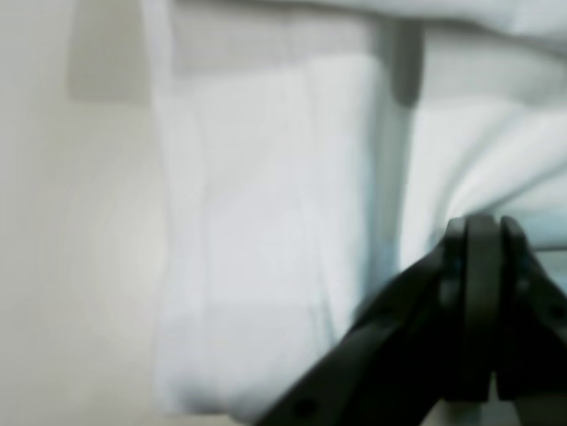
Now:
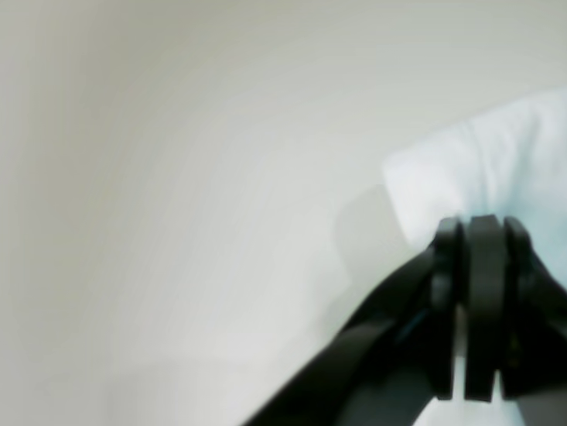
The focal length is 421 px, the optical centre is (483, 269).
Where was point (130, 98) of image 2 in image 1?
out of view
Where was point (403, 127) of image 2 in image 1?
out of view
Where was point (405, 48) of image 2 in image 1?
out of view
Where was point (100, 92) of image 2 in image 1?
out of view
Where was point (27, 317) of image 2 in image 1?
out of view
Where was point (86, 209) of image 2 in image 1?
out of view
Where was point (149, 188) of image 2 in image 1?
out of view
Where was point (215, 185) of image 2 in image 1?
out of view
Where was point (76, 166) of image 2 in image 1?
out of view
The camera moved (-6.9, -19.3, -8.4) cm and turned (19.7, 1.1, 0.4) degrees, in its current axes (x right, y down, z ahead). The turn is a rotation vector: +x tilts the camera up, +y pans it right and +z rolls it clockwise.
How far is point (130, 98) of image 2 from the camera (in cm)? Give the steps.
Same point in image 1: out of view, so can't triangulate
Depth ≈ 18.1 cm
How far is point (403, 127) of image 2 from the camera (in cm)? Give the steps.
Same point in image 1: out of view, so can't triangulate
Depth ≈ 19.4 cm
